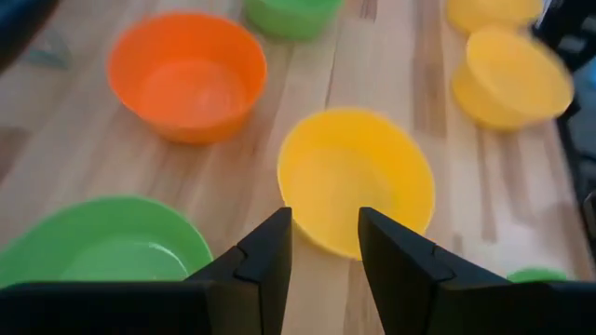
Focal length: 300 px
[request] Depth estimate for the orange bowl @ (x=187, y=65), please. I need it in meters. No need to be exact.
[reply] about 0.29 meters
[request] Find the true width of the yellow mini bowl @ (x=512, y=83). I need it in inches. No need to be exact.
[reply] about 5 inches
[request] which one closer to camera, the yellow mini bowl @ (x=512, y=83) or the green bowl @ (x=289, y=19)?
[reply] the green bowl
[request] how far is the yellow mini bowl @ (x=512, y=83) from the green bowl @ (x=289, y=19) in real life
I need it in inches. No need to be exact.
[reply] about 11 inches
